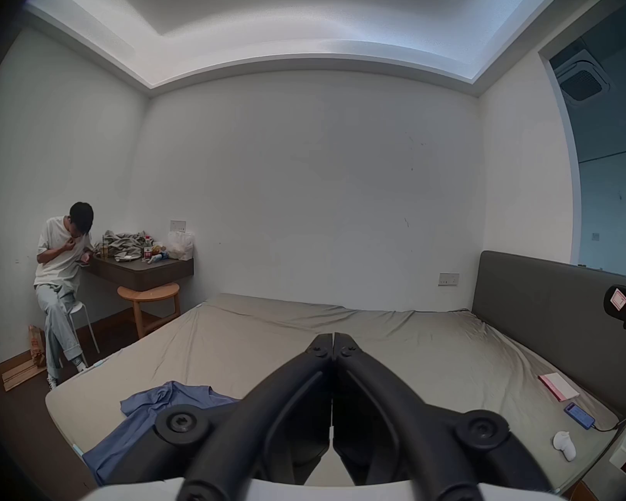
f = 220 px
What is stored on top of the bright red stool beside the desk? The stool is brown wood, not red.
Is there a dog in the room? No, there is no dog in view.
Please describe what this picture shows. A black gripper extends over a bed in a pale-walled room, while a person sits near a cluttered wall-mounted desk on the left.
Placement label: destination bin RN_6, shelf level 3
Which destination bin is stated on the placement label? Bin RN_6
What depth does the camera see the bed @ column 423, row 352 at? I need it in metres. About 0.91m.
